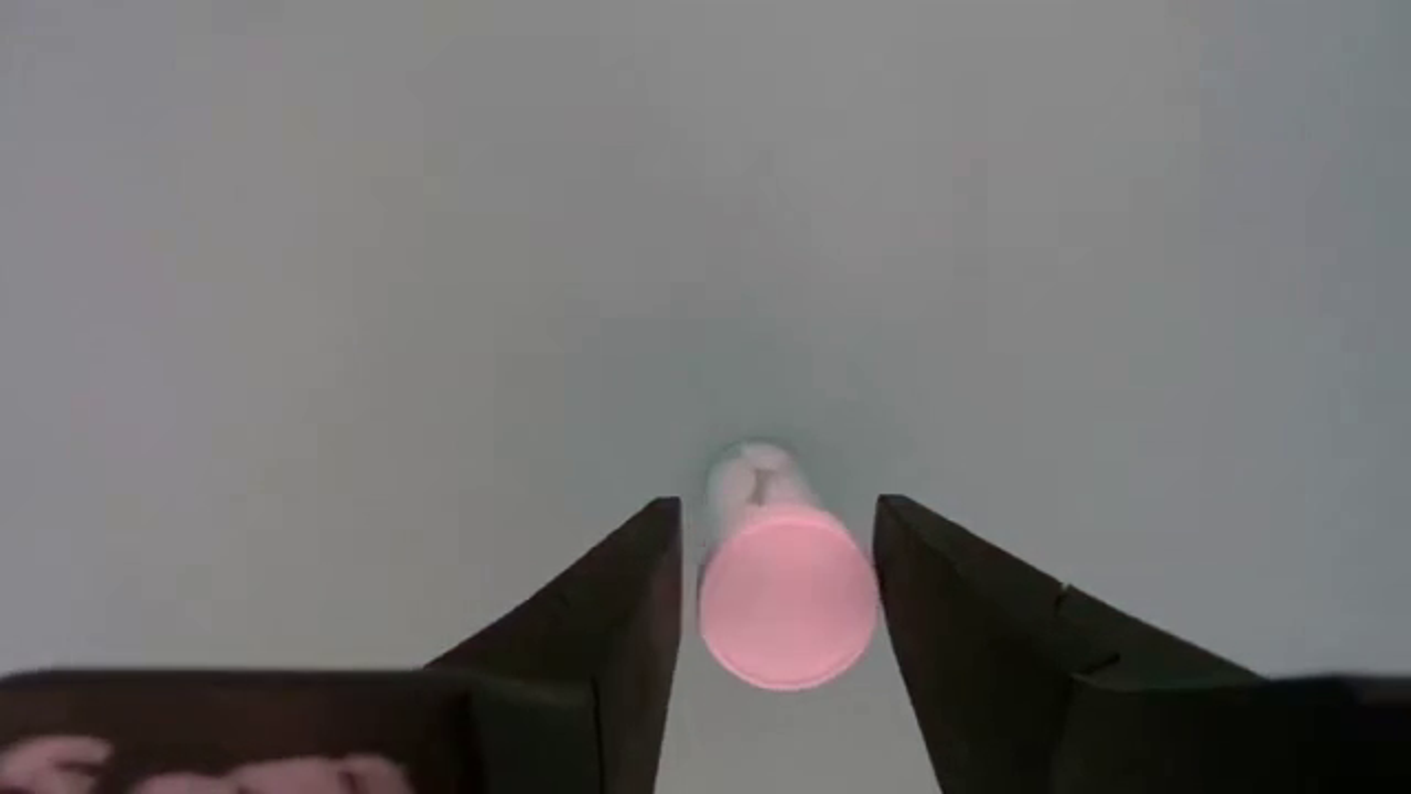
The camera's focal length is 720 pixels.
### Where along the depth axis is the round pink cap at [785, 581], counting from the camera?
(A) 16 cm
(B) 10 cm
(C) 25 cm
(D) 41 cm
B

### Can the hand, opened 5 cm, get around the round pink cap at [785, 581]?
(A) Yes
(B) No
A

